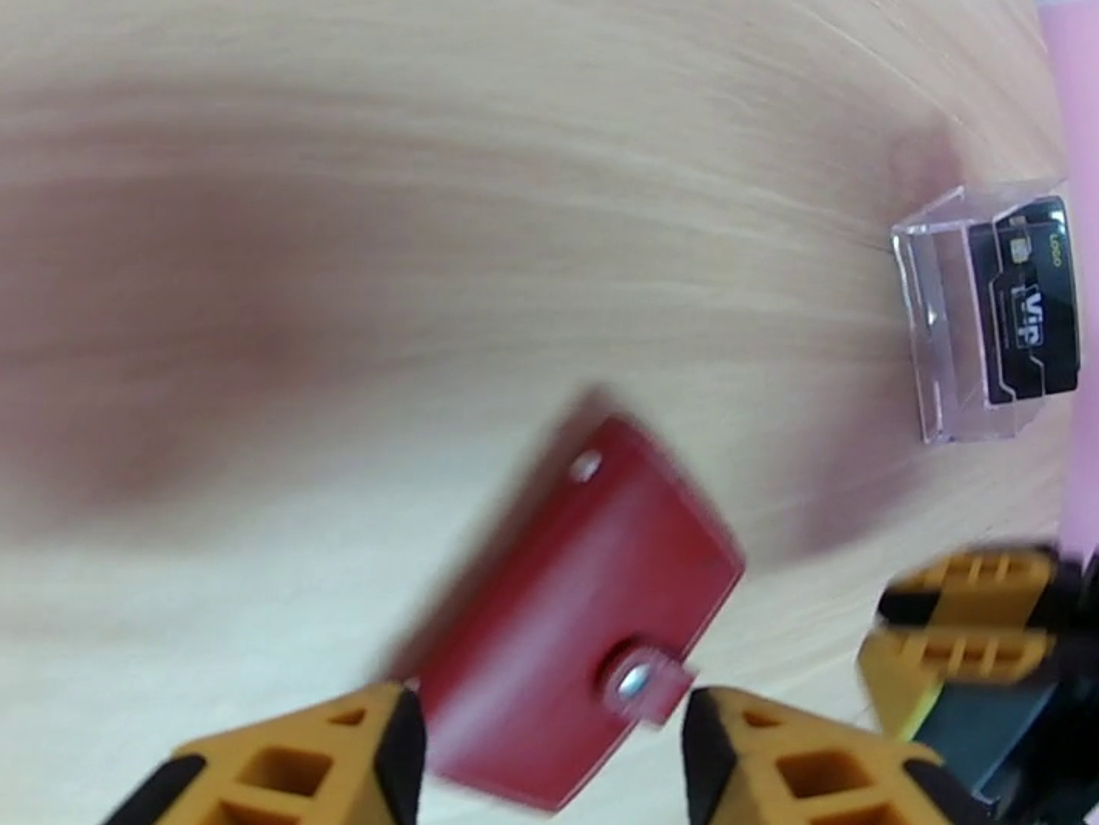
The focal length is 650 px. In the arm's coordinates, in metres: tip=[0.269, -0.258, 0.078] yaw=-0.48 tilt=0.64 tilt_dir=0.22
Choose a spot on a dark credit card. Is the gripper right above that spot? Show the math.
Dark credit card: pixel (1022, 253)
Spot straight below the gripper: (403, 573)
Error right in the image ≈ 0.259 m
Error up in the image ≈ 0.103 m
Image right, in the arm's axes = (cos(yaw), sin(yaw)) = (cos(-0.48), sin(-0.48)) = (0.887, -0.462)
Image up, in the arm's axes = (-sin(yaw), cos(yaw)) = (0.462, 0.887)
Move = error right × image right + error up × image up = 0.259 × (0.887, -0.462) + 0.103 × (0.462, 0.887) = (0.277, -0.028) m
New position = tip + move = (0.269, -0.258) + (0.277, -0.028) = (0.546, -0.286) m
Distance to move = √(0.277² + (-0.028)²) = 0.278 m
Lined up (within 0.02 m)? 0.278 ≥ 0.02, so no
